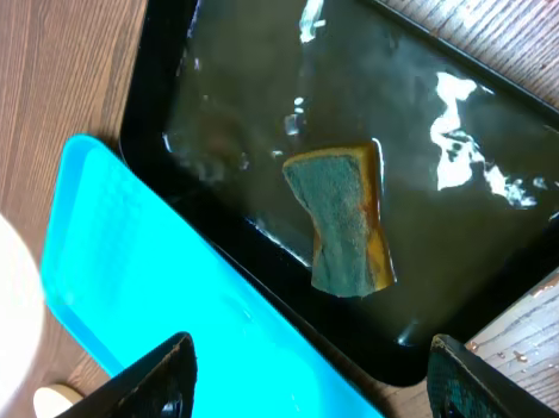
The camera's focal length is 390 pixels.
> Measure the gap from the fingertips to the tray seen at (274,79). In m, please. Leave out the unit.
0.203
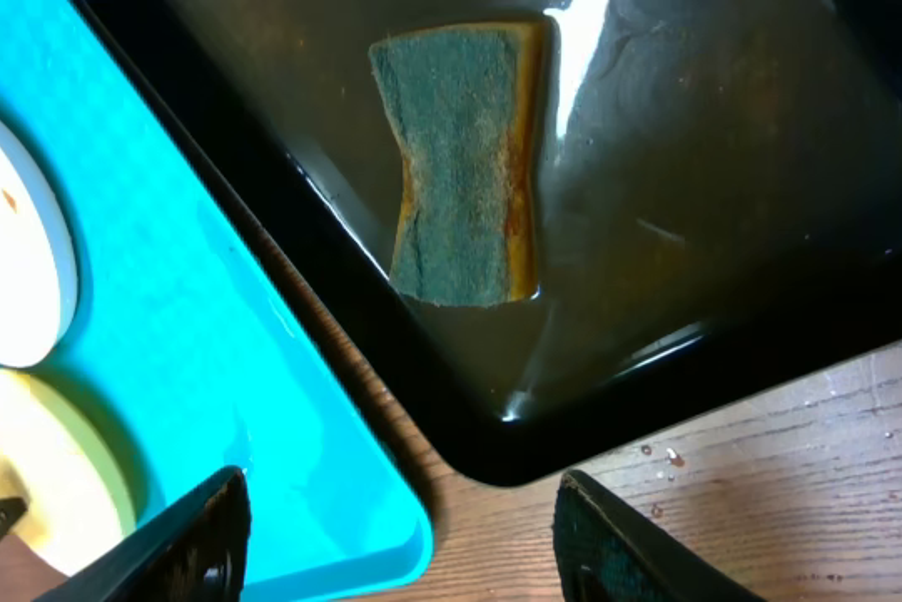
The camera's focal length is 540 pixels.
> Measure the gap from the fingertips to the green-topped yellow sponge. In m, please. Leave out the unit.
0.135
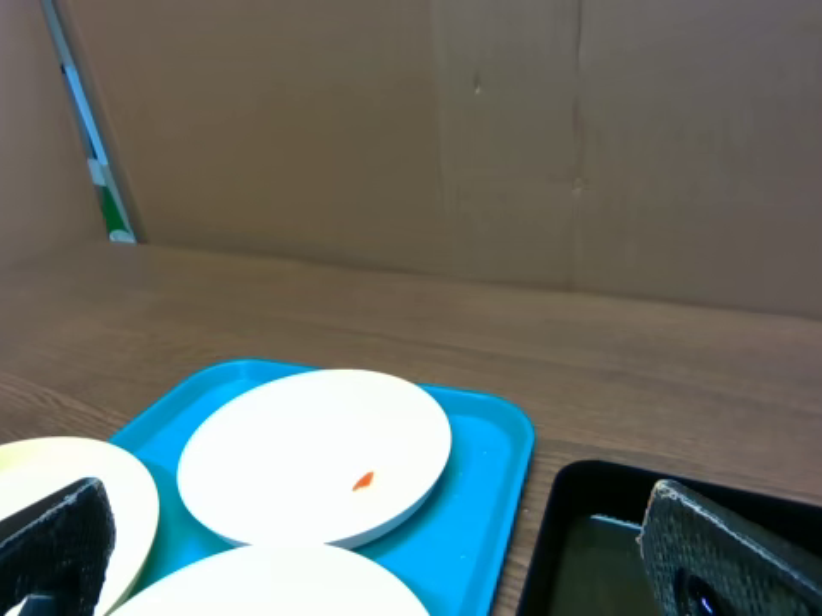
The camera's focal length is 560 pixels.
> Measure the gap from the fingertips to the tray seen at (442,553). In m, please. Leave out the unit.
0.244
